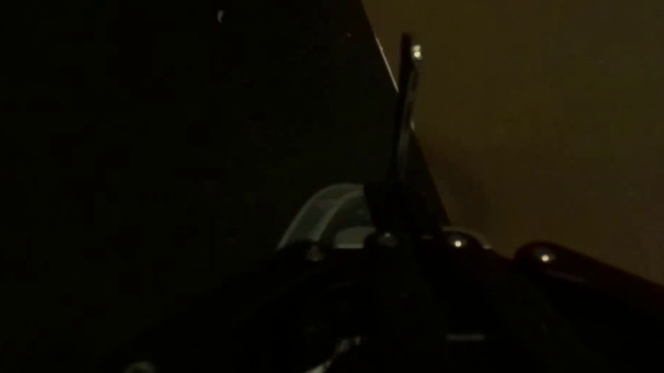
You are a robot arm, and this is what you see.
### What's the distance to pixel [229, 21] from the camera position? Report lengths in inches. Just the number.
14.1

### Judging from the image, how far is pixel [115, 208] from pixel [580, 127]? Report lengths in inches. Just the number.
13.8

### Give me the range from the camera to pixel [116, 3]. Report lengths in inches. Just the number.
11.3

### Let me check the distance from pixel [116, 3] to pixel [522, 158]. Report lengths in inches. Just the number.
13.1

### How far off is pixel [580, 127] from whoever took this picture? Report lengths in inches. Just the number.
16.6

### From the camera, how far is pixel [651, 272]? Report lengths in inches. Just the number.
15.7

### Is pixel [115, 208] nearer than 20 inches to the camera or not?
yes

### How far would I have to move to get from pixel [651, 272] to pixel [562, 81] in a straight line? Report lengths in inches. Just the number.
6.1

